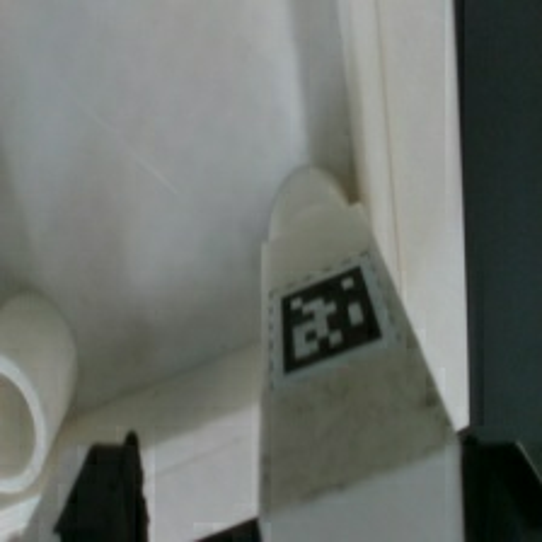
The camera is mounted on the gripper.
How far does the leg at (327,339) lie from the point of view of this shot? 83 mm
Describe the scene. A white, tapered piece with a black-and-white square marker on it sits at the corner of a white, raised-edge surface. A round, hollow white fitting is at the left, and dark gripper parts show at the bottom. A dark area runs down the right side.
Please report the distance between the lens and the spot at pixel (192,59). 133 mm
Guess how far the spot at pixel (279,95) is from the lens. 136 mm
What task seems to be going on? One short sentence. A gripper seems to be fitting a white leg into the corner of a white tabletop.
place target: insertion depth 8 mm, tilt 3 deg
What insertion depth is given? The insertion depth given is 8 mm.
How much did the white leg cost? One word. Unknown
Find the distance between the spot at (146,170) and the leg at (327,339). 88 mm
